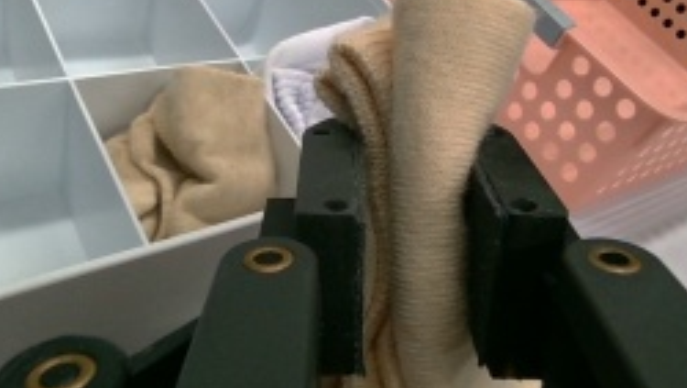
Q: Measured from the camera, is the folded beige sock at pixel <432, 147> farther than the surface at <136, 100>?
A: no
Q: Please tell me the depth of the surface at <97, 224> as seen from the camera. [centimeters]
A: approx. 18.6 cm
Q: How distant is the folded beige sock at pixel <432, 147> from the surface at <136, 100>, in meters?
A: approx. 0.153 m
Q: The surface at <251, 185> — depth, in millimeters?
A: approx. 198 mm
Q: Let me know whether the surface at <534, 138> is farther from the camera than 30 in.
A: no
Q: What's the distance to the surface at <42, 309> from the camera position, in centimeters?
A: approx. 12.8 cm
